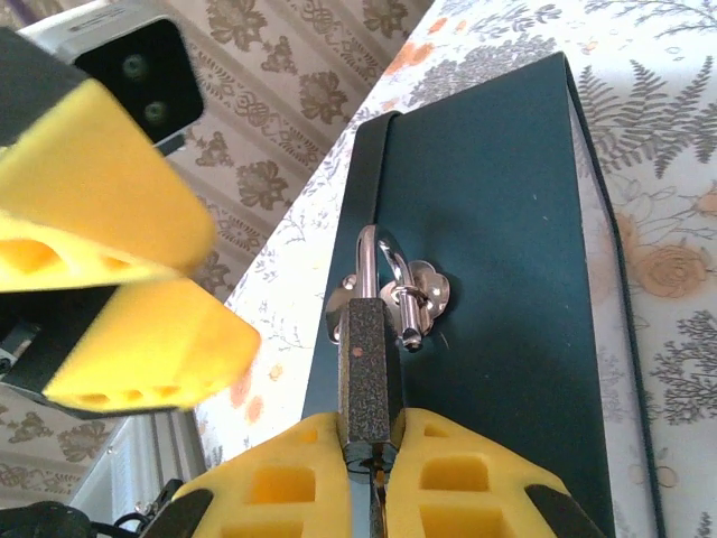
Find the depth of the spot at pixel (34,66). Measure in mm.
85 millimetres

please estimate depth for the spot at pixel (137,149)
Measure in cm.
8.5 centimetres

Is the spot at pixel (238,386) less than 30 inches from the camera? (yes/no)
yes

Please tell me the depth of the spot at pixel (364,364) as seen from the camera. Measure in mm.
82 millimetres

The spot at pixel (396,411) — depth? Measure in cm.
7.9 centimetres

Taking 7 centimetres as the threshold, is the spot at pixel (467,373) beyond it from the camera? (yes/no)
yes

